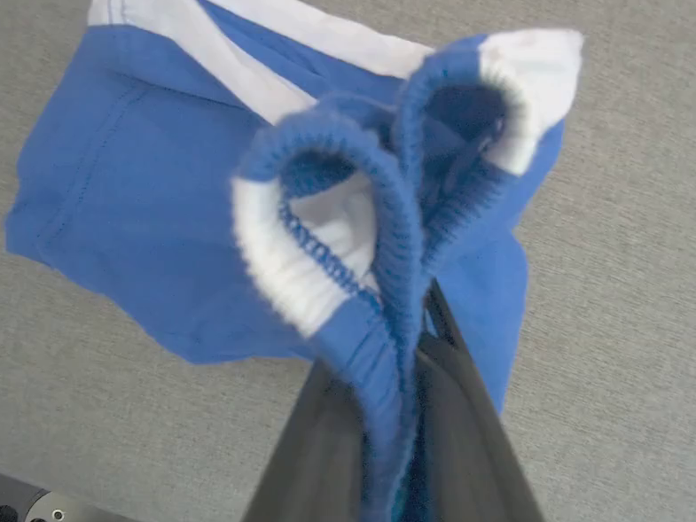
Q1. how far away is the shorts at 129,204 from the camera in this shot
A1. I'd say 19 cm.

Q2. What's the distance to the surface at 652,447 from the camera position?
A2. The camera is 21 cm from the surface at 652,447.

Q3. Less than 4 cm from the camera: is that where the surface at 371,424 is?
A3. no

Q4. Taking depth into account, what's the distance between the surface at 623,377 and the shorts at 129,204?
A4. Somewhere around 24 cm.

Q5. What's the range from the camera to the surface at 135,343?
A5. 21 cm from the camera.

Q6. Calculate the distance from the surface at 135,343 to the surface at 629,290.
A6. That's roughly 23 cm.

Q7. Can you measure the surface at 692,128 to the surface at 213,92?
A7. Best guess: 22 cm.

